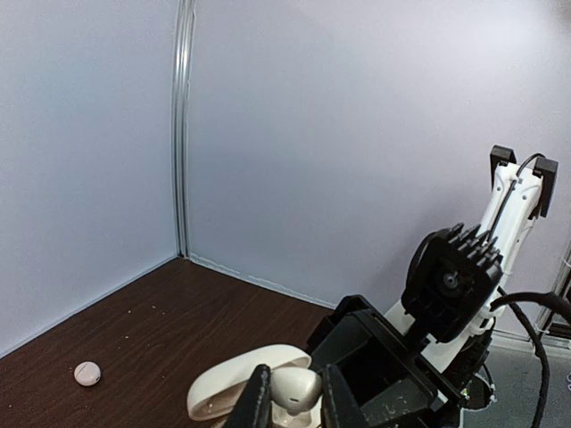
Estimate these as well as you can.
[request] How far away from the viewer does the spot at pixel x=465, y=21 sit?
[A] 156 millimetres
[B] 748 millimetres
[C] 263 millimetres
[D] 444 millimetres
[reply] D
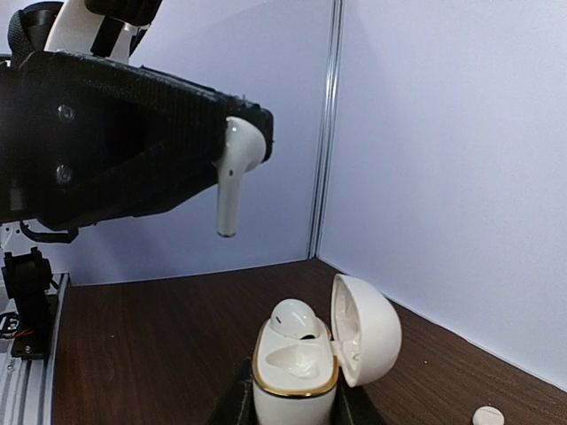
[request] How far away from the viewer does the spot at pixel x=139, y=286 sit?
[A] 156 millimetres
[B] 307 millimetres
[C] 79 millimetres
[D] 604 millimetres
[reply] D
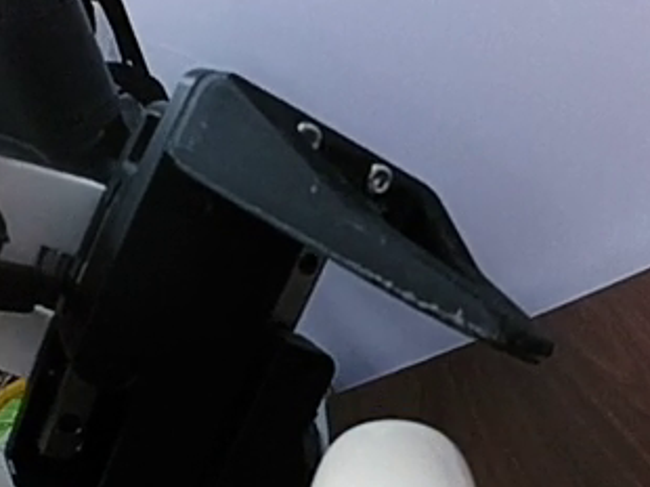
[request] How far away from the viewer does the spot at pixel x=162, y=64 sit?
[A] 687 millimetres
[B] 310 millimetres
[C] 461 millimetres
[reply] A
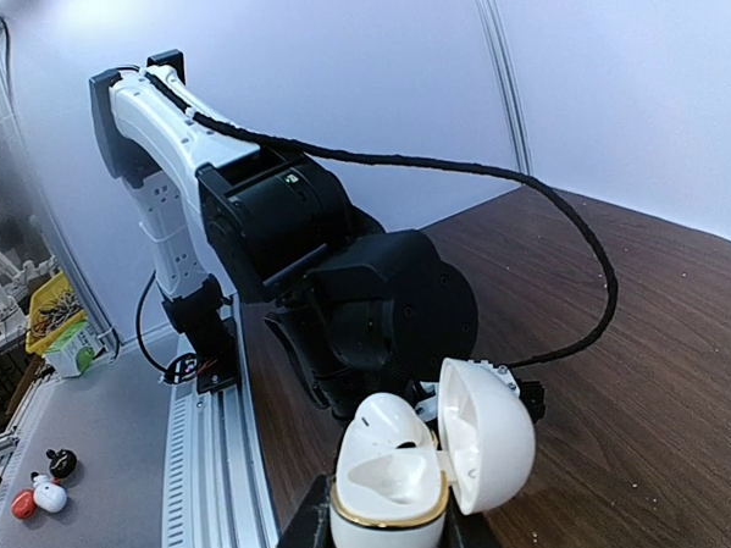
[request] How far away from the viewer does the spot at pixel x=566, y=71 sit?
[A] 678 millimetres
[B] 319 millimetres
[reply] A
